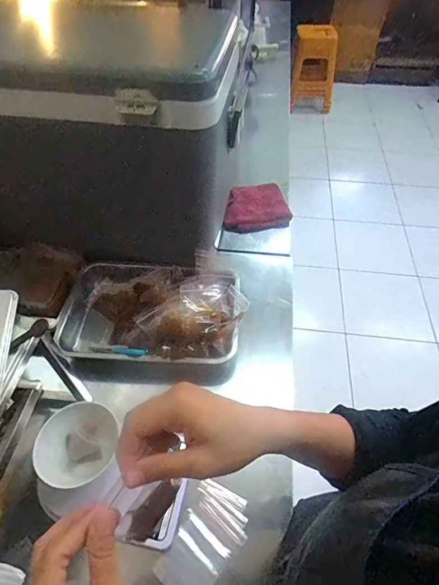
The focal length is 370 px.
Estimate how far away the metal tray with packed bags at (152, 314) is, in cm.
67.0
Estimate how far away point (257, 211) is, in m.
0.870
